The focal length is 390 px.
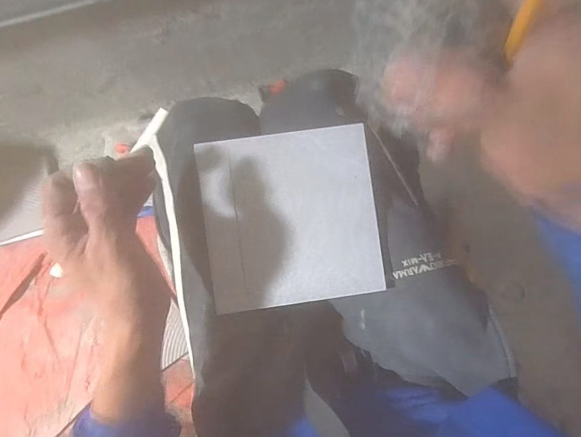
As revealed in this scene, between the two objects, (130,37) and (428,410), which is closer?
(428,410)

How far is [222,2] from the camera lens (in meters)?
0.548

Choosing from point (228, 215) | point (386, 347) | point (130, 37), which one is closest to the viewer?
point (228, 215)

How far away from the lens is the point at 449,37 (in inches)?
5.61

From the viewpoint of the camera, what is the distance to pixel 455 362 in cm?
34.3

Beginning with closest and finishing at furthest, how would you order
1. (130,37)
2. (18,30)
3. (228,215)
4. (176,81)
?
(228,215), (18,30), (130,37), (176,81)

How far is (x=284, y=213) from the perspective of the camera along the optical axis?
337 millimetres

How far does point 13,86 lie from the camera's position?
61.3cm

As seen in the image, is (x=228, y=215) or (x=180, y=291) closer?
(x=228, y=215)

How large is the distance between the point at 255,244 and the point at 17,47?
473 mm

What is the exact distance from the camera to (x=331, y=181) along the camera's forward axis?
338mm

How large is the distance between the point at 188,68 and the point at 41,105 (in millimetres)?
267

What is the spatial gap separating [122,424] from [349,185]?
9.80 inches

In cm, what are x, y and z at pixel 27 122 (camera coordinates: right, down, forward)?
(-49.0, -17.8, 72.3)

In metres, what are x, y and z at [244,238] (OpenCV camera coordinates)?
(-0.039, 0.017, 0.335)

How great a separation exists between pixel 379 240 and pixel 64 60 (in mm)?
554

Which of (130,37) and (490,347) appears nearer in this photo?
(490,347)

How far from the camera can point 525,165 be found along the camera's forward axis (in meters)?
0.165

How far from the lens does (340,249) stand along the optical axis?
33.8 cm

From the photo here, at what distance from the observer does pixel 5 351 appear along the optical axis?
0.763 metres

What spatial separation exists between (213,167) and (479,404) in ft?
0.995

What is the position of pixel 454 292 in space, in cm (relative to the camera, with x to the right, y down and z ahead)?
(15.2, 6.9, 35.9)

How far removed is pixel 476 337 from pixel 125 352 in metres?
0.289
